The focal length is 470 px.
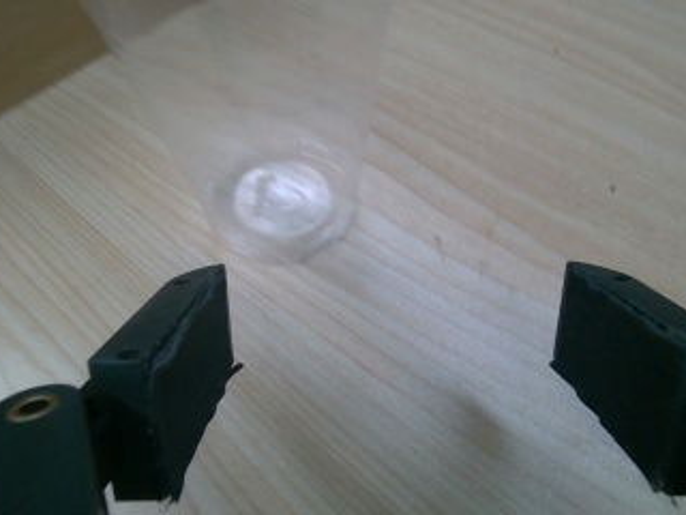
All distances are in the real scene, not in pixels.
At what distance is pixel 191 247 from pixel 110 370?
3.40 inches

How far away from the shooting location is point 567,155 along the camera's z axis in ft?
0.549

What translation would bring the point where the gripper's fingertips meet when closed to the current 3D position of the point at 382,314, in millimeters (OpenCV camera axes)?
(0, 10, 23)

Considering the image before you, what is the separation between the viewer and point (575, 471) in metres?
0.113

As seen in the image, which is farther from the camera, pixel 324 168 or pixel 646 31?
pixel 646 31

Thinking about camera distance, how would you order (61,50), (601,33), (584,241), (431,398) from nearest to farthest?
1. (431,398)
2. (584,241)
3. (61,50)
4. (601,33)

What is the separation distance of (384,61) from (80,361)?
0.157 metres

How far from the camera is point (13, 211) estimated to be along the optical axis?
0.504 feet

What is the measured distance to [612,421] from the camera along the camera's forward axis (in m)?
0.078

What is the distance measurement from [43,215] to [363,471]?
12.7 cm

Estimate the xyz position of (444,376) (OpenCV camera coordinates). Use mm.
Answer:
(28, 32, 125)

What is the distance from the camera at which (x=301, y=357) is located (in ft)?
0.420

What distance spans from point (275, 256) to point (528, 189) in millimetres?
89

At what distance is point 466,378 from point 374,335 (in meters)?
0.027

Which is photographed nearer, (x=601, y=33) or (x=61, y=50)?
(x=61, y=50)

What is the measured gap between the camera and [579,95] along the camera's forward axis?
185 millimetres

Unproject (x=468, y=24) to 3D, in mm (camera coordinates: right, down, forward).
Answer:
(57, -106, 210)

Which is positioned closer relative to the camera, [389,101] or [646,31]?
[389,101]

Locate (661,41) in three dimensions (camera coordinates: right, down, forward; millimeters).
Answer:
(143, -97, 204)

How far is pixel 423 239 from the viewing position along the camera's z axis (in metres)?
0.148

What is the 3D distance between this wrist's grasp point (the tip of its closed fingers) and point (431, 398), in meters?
0.034

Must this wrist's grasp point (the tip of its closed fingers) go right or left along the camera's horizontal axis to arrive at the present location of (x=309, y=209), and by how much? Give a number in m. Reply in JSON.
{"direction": "left", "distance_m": 0.022}

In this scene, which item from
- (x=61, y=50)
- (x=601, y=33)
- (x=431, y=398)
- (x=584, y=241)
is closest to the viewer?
(x=431, y=398)

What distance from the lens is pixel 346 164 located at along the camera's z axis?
161 millimetres

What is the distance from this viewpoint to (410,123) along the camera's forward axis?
0.574ft

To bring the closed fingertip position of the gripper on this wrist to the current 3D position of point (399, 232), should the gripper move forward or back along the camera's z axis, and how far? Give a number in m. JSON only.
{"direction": "forward", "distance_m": 0.037}
